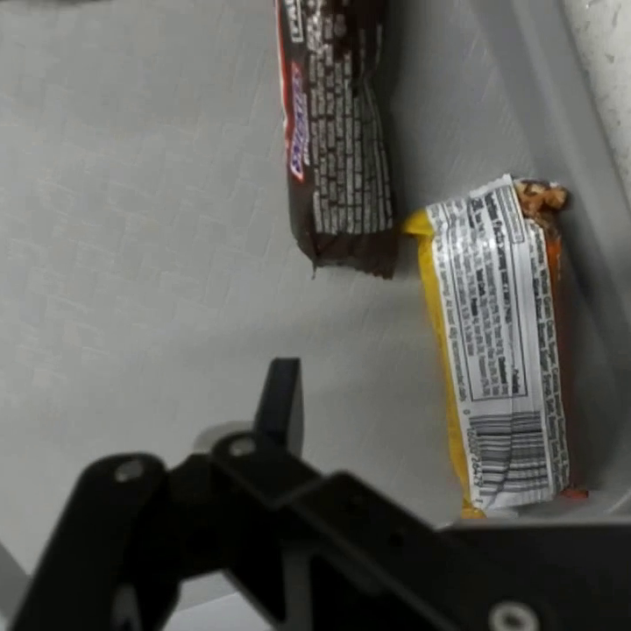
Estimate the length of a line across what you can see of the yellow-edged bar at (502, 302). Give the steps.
True size ≈ 11.0 cm
Edges: (479, 188), (544, 501)
Size in the image = √((544 - 479)² + (501 - 188)²) = 320 px
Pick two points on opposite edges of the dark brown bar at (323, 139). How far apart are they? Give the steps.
True size ≈ 3.0 cm
Edges: (285, 141), (384, 136)
Size in the image = √((384 - 285)² + (141 - 136)²) = 99 px
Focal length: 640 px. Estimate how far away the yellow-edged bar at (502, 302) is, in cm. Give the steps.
Distance = focal length · true size / size in the image = 640 · 11.0 / 320 = 22.0 cm
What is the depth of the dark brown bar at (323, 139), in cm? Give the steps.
Distance = focal length · true size / size in the image = 640 · 3.0 / 99 = 19.4 cm
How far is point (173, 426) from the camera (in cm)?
25.2
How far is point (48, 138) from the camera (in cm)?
21.4
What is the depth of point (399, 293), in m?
0.223
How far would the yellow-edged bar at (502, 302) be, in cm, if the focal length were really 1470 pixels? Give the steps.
Distance = focal length · true size / size in the image = 1470 · 11.0 / 320 = 50.5 cm
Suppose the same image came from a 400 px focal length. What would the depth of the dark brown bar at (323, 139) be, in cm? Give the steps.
Distance = focal length · true size / size in the image = 400 · 3.0 / 99 = 12.1 cm
